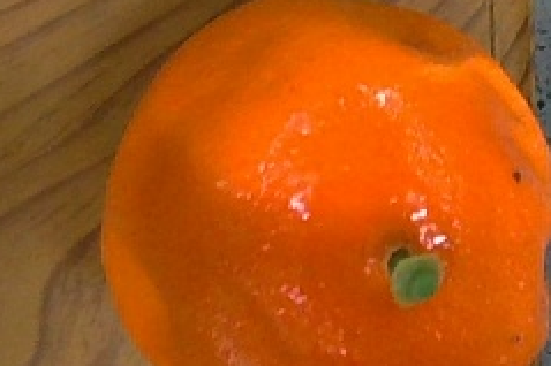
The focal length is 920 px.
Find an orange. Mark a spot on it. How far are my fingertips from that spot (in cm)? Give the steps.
Where the fingertips would meet: pixel (343, 226), depth ≈ 10.2 cm
Orange: pixel (326, 219), depth ≈ 12.3 cm
Forward = object depth - fingertip depth = 12.3 - 10.2 = 2.1 cm
Right of the fingertips ≈ 0.0 cm
Down from the fingertips ≈ 0.3 cm
Distance = √(forward² + right² + down²) = √(2.1² + 0.0² + 0.3²) = 2.1 cm
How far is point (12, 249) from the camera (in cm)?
16.1
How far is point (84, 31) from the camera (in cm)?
16.7
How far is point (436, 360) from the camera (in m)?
0.124
